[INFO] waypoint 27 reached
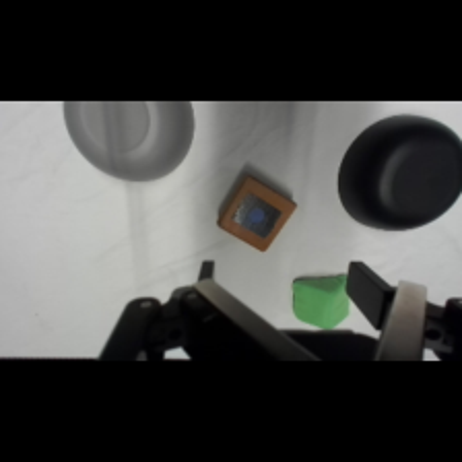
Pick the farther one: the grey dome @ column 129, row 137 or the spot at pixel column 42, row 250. The spot at pixel column 42, row 250.
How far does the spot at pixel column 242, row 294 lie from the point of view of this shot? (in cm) Roughly 46.0 cm.
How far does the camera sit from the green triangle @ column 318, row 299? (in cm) Roughly 41.8 cm.
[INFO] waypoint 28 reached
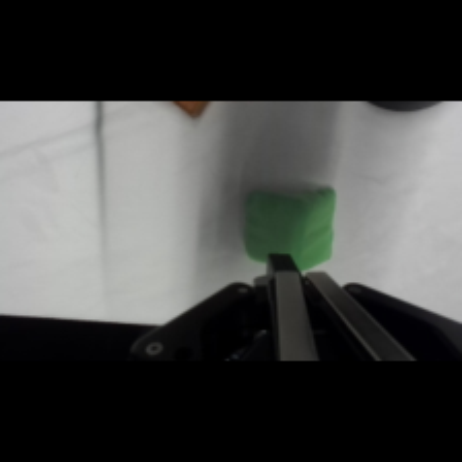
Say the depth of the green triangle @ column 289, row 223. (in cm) Roughly 24.3 cm.
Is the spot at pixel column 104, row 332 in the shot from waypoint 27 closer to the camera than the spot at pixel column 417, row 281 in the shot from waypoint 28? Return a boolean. False
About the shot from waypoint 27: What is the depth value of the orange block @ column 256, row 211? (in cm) Roughly 37.0 cm.
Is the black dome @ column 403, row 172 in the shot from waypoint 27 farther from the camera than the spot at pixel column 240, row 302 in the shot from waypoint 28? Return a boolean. True
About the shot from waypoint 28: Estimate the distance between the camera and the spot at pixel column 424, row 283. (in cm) Roughly 32.4 cm.
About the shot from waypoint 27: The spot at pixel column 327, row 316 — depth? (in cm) Roughly 42.2 cm.
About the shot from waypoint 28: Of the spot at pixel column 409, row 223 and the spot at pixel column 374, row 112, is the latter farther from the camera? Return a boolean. False
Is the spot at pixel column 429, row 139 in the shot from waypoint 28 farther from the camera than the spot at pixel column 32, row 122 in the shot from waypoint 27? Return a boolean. False
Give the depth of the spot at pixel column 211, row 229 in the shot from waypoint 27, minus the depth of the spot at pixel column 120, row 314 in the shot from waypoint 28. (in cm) 10.1 cm.
